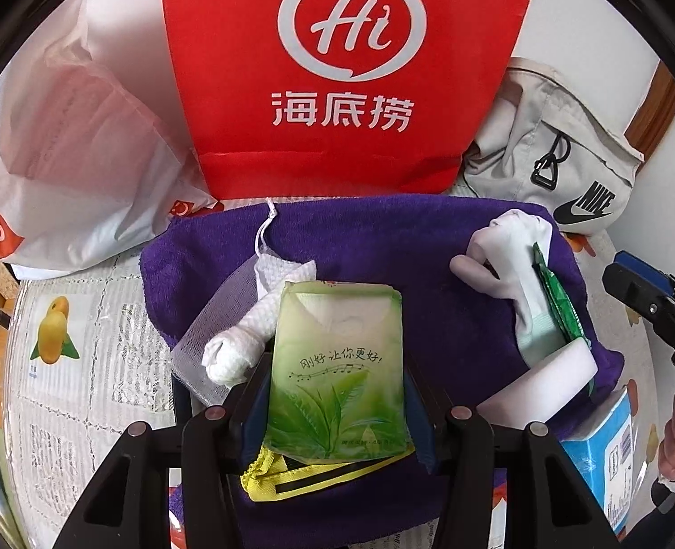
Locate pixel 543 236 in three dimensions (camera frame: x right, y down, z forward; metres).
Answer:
(0.168, -0.034, 0.177)

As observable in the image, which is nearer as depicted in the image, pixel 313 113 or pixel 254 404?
pixel 254 404

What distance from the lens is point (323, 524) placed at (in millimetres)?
98

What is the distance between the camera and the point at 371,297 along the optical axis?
0.388ft

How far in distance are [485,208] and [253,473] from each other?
0.258 meters

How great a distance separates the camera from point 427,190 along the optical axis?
0.770 feet

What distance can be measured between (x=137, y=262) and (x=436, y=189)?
27.1 cm

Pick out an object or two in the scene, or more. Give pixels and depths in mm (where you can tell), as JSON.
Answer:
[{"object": "white plastic bag", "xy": [74, 157]}, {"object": "white block", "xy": [553, 382], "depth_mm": 116}, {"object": "rolled white cloth", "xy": [238, 345], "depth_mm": 123}, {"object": "purple towel", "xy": [387, 257], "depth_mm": 207}, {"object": "green tissue pack", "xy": [337, 368], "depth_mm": 102}, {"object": "blue-and-white box", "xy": [611, 453]}]

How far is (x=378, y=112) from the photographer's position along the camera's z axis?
0.166 metres

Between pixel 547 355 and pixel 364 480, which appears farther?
pixel 547 355

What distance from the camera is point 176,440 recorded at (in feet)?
0.207

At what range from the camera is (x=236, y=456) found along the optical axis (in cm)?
6.0

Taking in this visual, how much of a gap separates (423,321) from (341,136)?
145 millimetres

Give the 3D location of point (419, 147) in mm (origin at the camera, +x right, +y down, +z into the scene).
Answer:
(64, -100, 193)

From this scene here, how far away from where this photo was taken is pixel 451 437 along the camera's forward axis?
0.066 m

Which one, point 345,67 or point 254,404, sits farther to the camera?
point 345,67

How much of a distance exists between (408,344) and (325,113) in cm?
16.7

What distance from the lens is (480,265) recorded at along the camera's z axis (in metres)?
0.185
